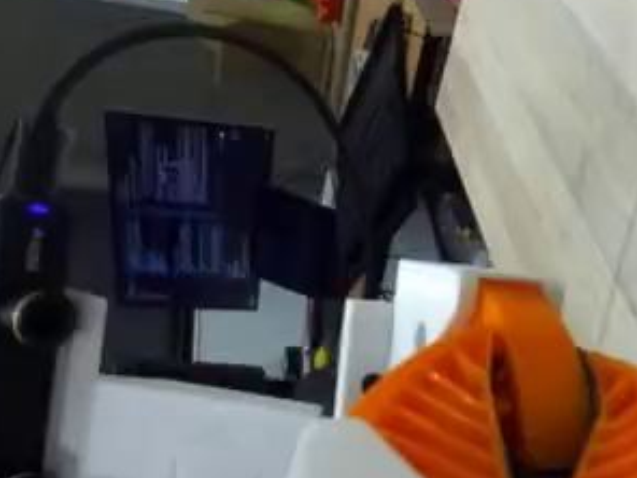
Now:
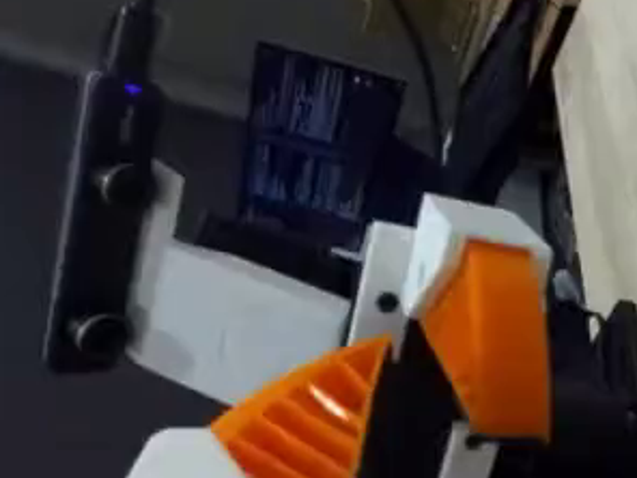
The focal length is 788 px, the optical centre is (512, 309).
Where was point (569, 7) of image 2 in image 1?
[435, 37]
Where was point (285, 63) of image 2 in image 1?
[140, 130]
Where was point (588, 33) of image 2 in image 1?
[469, 69]
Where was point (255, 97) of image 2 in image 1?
[113, 169]
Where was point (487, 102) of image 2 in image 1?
[369, 145]
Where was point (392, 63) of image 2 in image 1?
[255, 111]
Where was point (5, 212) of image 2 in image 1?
out of view
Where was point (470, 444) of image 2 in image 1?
out of view
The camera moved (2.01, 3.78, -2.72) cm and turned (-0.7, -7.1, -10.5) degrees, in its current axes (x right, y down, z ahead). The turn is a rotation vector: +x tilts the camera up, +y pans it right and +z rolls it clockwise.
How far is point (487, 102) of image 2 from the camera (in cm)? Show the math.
Same point in image 1: (369, 145)
Lens distortion: small
Corrected for the turn = (369, 145) rotated by (0.7, 7.1, 10.5) degrees = (500, 123)
Disparity in y = 123 - 102 = 21 px
Pixels from centre = 123 - 309 = -186 px
Depth = (focal length * move down - pixels from centre * move ahead) / disparity = (788 * 3.78 - (-186) * (-2.72)) / 21 = (2978.64 - 505.92) / 21 = 2472.72 / 21 = 117.7 cm
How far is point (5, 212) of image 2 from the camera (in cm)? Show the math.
Same point in image 1: out of view, so can't triangulate
Estimated depth: about 258.4 cm
